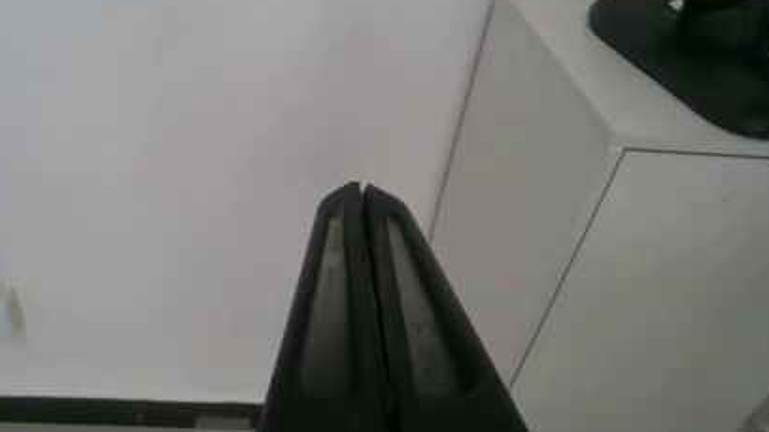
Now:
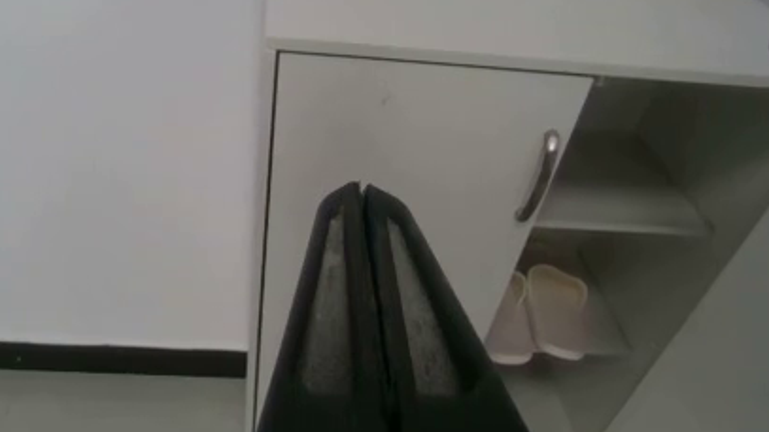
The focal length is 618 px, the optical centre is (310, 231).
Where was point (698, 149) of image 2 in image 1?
out of view
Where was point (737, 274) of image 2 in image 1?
out of view
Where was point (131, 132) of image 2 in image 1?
[300, 189]
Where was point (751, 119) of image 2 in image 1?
out of view
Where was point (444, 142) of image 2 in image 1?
out of view
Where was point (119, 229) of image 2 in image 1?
[270, 286]
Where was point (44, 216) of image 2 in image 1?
[191, 274]
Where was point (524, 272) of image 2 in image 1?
hidden
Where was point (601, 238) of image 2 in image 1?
out of view
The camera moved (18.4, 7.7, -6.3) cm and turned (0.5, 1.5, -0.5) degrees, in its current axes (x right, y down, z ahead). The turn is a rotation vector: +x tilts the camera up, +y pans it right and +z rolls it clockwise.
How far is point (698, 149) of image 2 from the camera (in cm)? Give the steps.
Match in image 1: out of view, so can't triangulate
Depth ~ 64.1 cm
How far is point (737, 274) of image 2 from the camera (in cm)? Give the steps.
Match in image 1: out of view, so can't triangulate
Depth ~ 57.4 cm
